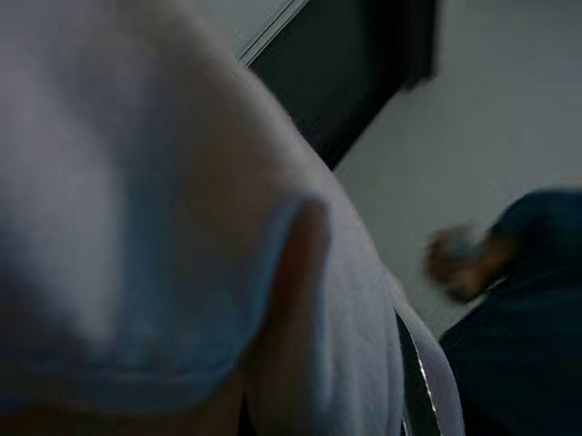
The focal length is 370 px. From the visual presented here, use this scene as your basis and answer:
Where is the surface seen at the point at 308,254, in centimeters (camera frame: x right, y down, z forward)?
(0.2, 0.6, 6.0)

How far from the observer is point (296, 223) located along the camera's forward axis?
62 mm

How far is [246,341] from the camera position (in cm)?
6.1

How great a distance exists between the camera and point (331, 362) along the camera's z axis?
0.06 meters

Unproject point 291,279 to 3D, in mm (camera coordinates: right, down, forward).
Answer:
(-1, 10, 60)

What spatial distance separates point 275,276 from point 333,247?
0.01 m

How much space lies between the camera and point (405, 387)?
66 millimetres

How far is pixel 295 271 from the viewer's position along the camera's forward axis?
0.06 meters

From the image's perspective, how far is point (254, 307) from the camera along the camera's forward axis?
6.1cm

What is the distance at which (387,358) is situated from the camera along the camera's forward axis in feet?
0.20

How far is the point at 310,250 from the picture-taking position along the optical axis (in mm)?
60

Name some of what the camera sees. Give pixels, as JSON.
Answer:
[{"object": "pillow fabric", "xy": [164, 235]}]

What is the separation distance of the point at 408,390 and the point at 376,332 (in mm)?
15
